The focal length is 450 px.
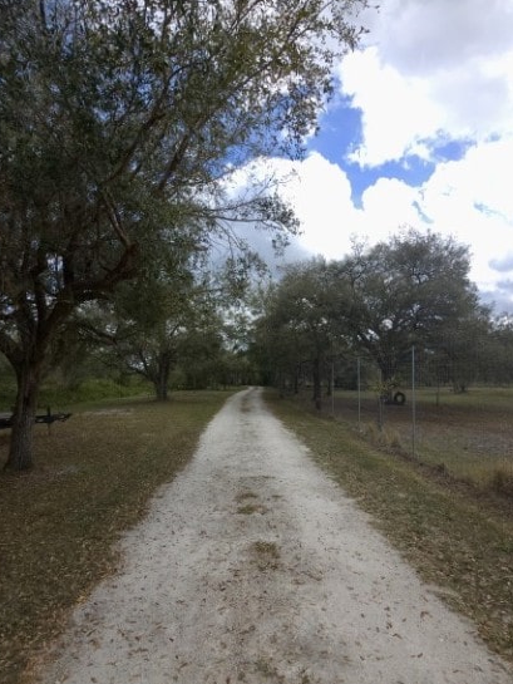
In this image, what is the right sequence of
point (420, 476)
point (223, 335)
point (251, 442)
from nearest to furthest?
point (420, 476)
point (251, 442)
point (223, 335)

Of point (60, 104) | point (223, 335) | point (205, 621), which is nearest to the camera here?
point (205, 621)

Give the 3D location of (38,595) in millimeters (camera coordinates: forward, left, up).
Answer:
(3960, 1928, -2248)

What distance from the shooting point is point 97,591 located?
4.04 meters

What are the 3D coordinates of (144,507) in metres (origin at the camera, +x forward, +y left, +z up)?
(6.53, 1.62, -2.42)

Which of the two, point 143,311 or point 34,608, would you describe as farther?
point 143,311

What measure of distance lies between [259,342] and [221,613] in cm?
2391

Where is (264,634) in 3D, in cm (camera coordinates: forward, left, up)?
(327, -6, -217)

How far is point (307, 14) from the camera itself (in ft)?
18.3

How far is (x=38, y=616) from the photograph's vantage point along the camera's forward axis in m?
3.62

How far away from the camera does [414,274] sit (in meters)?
25.7

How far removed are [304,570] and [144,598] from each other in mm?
1499

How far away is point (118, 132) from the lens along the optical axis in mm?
5267

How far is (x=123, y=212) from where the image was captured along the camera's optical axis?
644 centimetres

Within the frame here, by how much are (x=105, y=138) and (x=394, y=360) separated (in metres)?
22.3

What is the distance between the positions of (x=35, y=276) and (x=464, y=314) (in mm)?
22691

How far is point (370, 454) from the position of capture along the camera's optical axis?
1035 cm

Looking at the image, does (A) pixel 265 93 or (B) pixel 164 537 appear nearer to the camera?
(B) pixel 164 537

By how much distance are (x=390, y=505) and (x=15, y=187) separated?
20.9ft

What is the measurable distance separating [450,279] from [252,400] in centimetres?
1482

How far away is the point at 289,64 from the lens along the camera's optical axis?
5836mm

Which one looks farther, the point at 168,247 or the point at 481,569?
the point at 168,247

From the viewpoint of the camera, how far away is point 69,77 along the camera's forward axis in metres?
4.78
